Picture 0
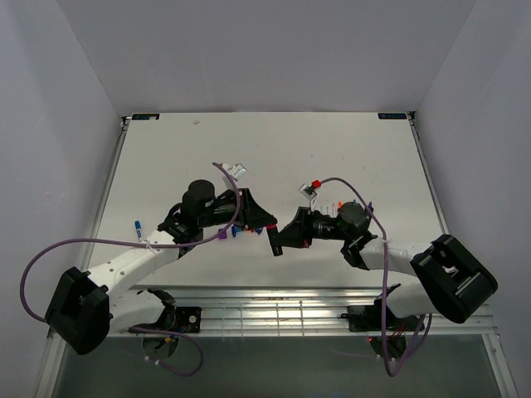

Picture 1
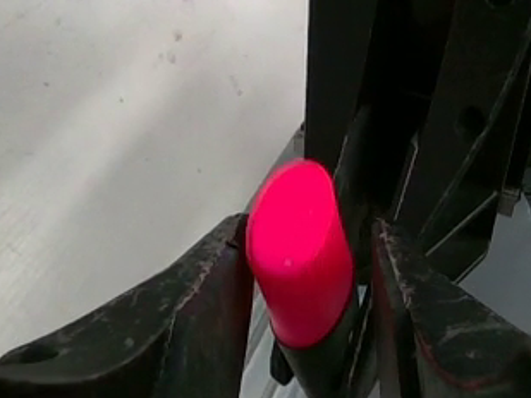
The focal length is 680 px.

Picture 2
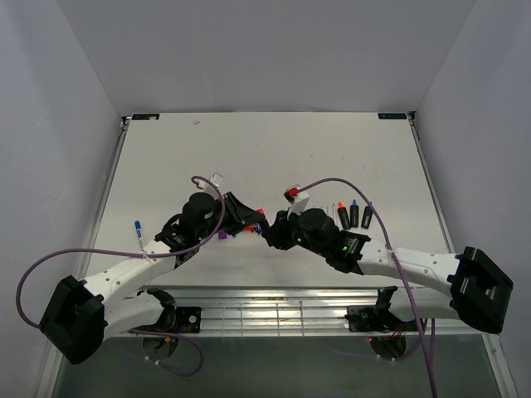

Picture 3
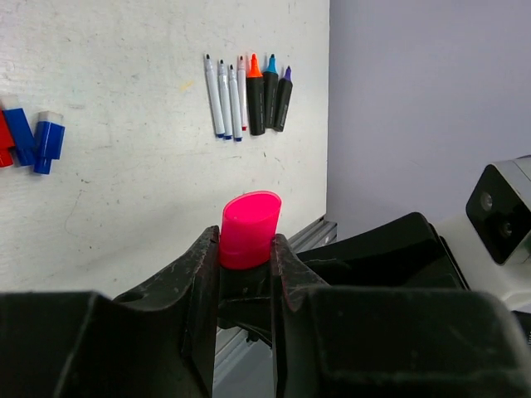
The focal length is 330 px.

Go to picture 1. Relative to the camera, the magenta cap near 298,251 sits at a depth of 0.123 metres.
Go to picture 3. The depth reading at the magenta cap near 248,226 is 0.133 metres.
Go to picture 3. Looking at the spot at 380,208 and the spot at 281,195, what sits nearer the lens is the spot at 281,195.
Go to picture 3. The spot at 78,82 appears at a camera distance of 0.229 metres.
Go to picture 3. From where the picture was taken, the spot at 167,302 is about 0.070 metres away.
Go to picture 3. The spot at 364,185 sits 0.728 metres from the camera.
